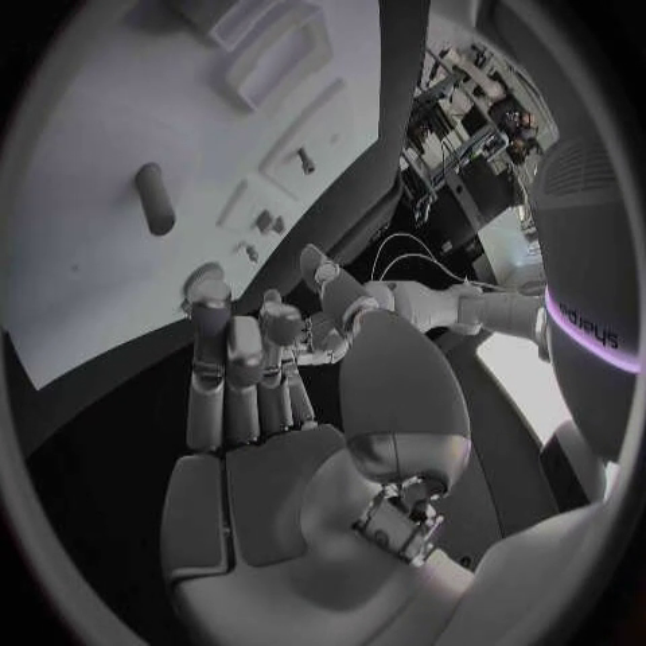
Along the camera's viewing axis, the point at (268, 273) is 16.9 inches out.
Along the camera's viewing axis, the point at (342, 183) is 12.3 inches out.
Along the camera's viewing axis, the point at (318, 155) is 7.5 inches out.
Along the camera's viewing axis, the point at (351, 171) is 11.6 inches out.
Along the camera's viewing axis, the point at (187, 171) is 3.9 inches out.
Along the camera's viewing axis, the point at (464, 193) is 29.8 inches out.
